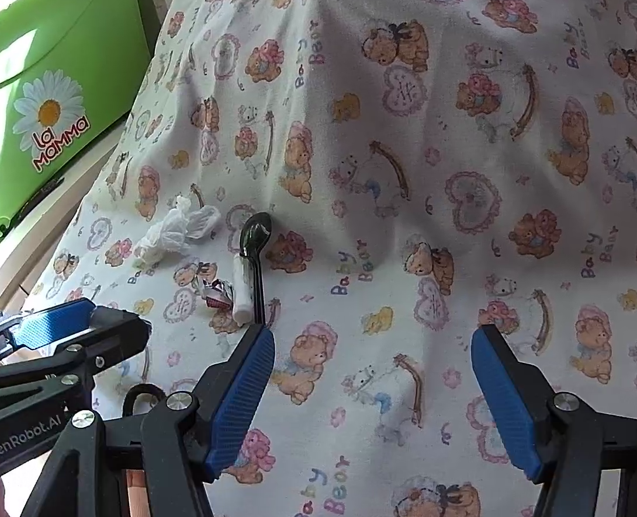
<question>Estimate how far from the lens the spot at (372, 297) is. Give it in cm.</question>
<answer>Depth: 20.5 cm.</answer>
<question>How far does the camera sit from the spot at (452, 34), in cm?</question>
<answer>14.9 cm from the camera.</answer>
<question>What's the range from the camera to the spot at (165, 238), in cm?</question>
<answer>I'd estimate 25.5 cm.</answer>
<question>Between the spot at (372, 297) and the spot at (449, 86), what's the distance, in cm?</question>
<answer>Just about 12.6 cm.</answer>
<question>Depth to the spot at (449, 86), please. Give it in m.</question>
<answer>I'd say 0.165 m.</answer>
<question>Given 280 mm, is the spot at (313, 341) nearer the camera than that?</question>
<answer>Yes</answer>
